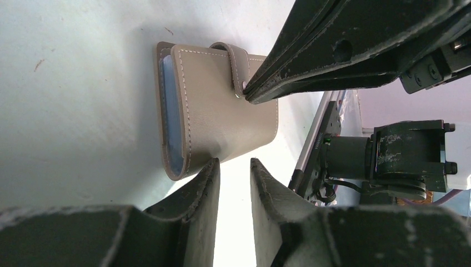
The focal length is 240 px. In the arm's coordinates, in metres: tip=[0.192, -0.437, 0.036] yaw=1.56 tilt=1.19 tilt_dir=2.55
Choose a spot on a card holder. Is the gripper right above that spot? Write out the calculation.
Card holder: at (215, 126)
Going straight down, the gripper lands at: (202, 160)
Offset right in the image ~ -0.015 m (as if seen from straight overhead; perspective puts the point's pixel right of the landing spot)
Offset up in the image ~ 0.023 m
Image right, in the arm's axes = (cos(yaw), sin(yaw)) = (cos(1.56), sin(1.56)) = (0.011, 1.000)
Image up, in the arm's axes = (-sin(yaw), cos(yaw)) = (-1.000, 0.011)
Move = offset right * image right + offset up * image up = -0.015 * (0.011, 1.000) + 0.023 * (-1.000, 0.011) = (-0.023, -0.015) m
New position = tip + move = (0.192, -0.437) + (-0.023, -0.015) = (0.169, -0.452) m
Distance to move = sqrt((-0.023)**2 + (-0.015)**2) = 0.027 m
Lined up (within 0.02 m)? 0.027 >= 0.02, so no
